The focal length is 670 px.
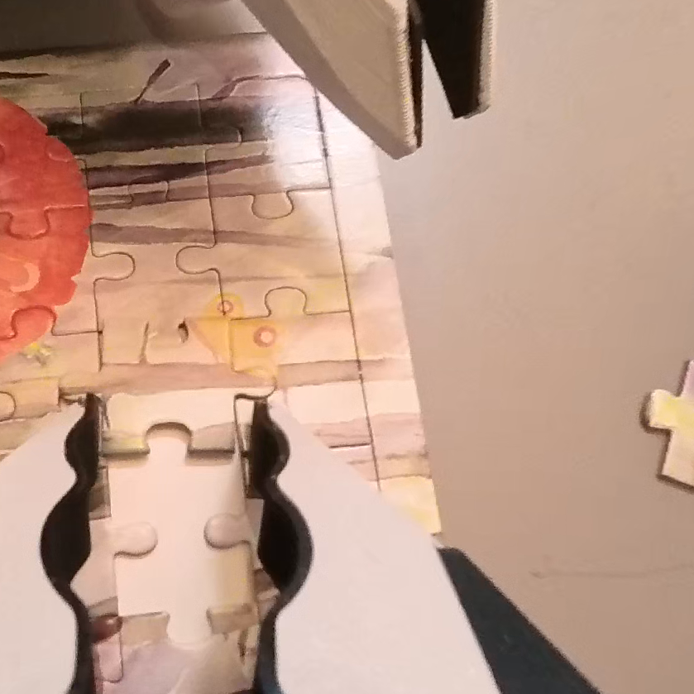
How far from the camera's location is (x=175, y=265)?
0.169 m

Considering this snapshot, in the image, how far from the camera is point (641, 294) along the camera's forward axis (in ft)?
0.647

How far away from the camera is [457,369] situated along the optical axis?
6.96 inches

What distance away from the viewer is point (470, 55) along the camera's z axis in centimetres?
14.3

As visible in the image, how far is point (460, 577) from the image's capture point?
90 mm

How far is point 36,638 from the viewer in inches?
2.62

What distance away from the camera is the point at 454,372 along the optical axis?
176 millimetres

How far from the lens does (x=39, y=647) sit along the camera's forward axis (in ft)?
0.215

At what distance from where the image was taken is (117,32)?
191 mm
